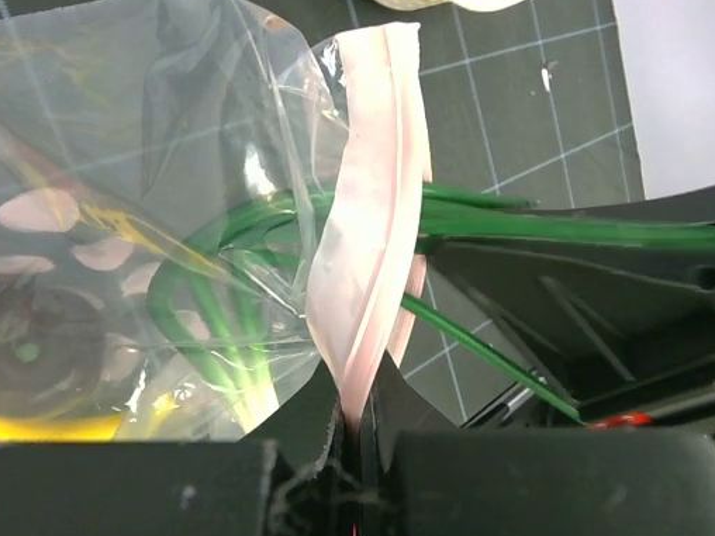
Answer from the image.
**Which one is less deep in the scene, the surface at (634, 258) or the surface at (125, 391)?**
the surface at (634, 258)

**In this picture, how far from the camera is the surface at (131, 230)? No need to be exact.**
approximately 30 cm

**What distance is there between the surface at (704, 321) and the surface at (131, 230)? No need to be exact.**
approximately 27 cm

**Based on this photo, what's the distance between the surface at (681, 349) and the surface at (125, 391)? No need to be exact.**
approximately 26 cm

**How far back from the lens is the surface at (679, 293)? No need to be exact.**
approximately 15 cm

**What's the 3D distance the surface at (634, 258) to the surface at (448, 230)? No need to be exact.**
approximately 5 cm

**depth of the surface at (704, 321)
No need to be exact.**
approximately 16 cm

